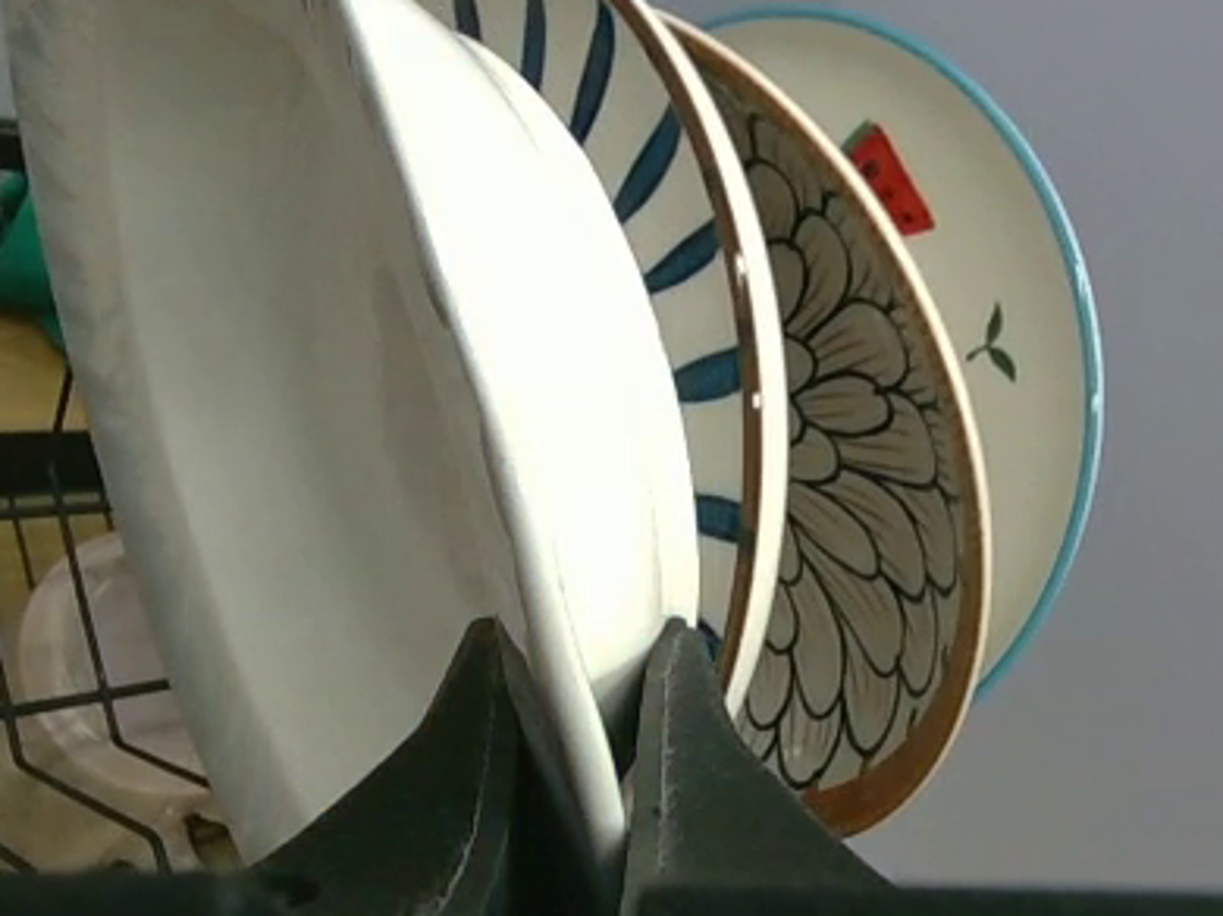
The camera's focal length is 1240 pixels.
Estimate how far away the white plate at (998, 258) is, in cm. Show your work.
Actual span ≈ 14.5 cm
Edges: (843, 14), (1068, 562)
Apparent span = √((1068 − 843)² + (562 − 14)²) = 592 px
Depth = focal length × actual span / apparent span = 1240 × 14.5 / 592 = 30.4 cm
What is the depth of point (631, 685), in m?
0.122
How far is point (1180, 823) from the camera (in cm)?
56.4
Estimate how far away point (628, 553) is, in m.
0.130
